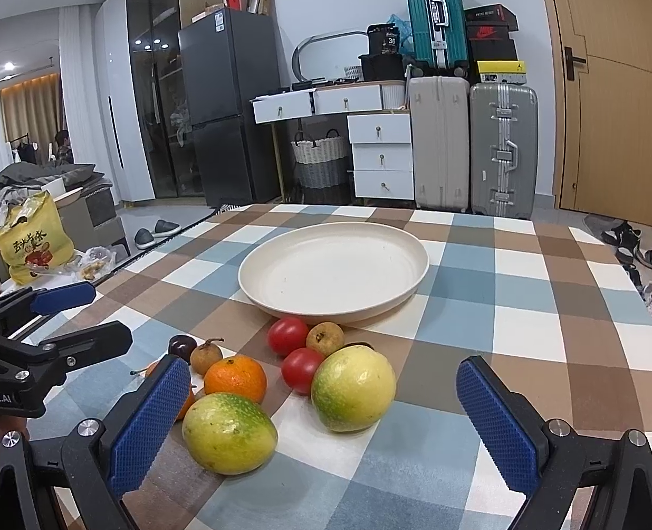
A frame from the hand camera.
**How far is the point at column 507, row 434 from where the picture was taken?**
6.7 centimetres

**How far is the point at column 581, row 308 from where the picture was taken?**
26.8 centimetres

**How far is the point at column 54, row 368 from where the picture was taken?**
9.7 centimetres

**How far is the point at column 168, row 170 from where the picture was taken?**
290.4 centimetres

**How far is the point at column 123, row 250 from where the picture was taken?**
186.2 centimetres

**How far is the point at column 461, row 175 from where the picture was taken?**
166.3 centimetres

